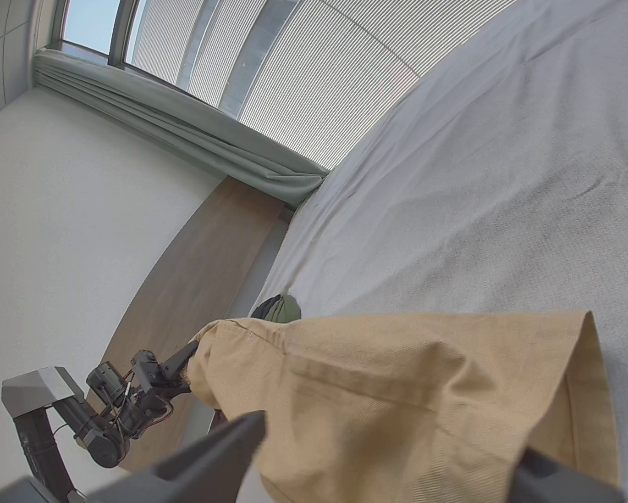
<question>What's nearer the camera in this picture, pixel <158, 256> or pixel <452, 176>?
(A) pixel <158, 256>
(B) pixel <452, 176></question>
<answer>(B)</answer>
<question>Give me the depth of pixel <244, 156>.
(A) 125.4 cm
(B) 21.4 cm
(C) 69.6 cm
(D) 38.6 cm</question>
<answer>(A)</answer>
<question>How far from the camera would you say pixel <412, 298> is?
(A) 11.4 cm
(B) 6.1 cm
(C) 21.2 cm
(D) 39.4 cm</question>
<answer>(C)</answer>
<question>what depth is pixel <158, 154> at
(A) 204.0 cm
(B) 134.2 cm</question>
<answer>(B)</answer>
